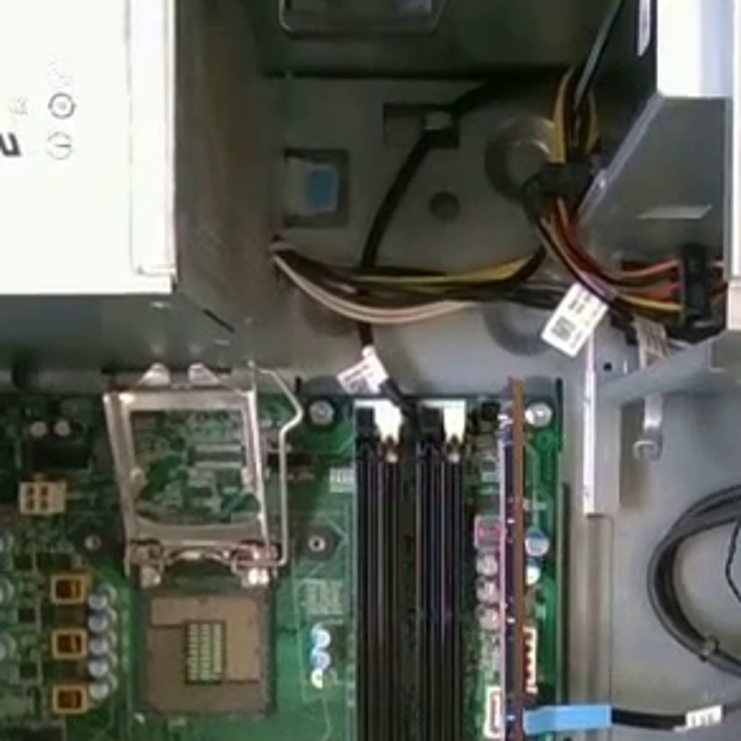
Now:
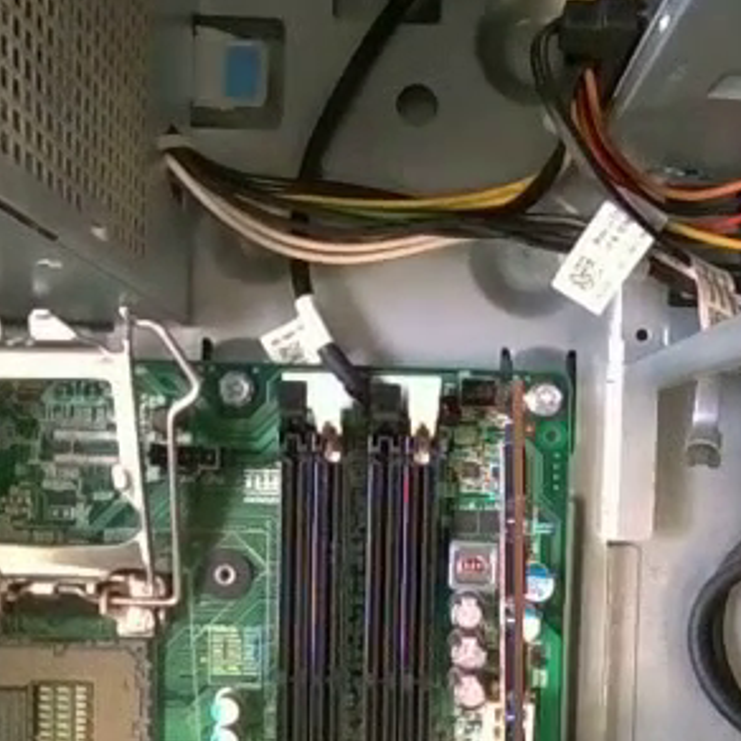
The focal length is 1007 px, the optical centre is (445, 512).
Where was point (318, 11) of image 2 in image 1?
[372, 142]
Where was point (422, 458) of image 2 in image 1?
[454, 458]
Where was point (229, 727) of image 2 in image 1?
[323, 649]
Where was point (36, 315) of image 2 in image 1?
[194, 369]
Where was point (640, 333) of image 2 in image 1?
[606, 366]
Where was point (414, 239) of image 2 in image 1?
[443, 303]
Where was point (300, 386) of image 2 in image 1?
[369, 410]
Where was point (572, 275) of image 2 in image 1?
[554, 329]
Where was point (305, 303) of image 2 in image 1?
[369, 351]
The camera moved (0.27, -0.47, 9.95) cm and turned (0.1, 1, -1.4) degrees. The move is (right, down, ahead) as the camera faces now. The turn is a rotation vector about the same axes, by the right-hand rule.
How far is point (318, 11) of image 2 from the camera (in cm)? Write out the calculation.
Match in image 1: (372, 142)
Lens distortion: small
Corrected for the turn = (372, 142) rotated by (-0.1, -1, 1.4) degrees = (363, 142)
Disparity in y = 142 - 11 = 131 px
Pixels from centre = 142 - 512 = -370 px
Depth = (focal length · move down - pixels from centre · move ahead) / disparity = (1007 · (-0.47) - (-370) · 9.95) / 131 = (-473.29 - (-3681.5)) / 131 = 3208.21 / 131 = 24.5 cm
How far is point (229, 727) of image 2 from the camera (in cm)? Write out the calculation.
Match in image 1: (323, 649)
Lens distortion: small
Corrected for the turn = (323, 649) rotated by (-0.1, -1, 1.4) degrees = (302, 648)
Disparity in y = 648 - 727 = -79 px
Pixels from centre = 648 - 512 = 136 px
Depth = (focal length · move down - pixels from centre · move ahead) / disparity = (1007 · (-0.47) - 136 · 9.95) / (-79) = (-473.29 - 1353.2) / (-79) = -1826.49 / (-79) = 23.1 cm
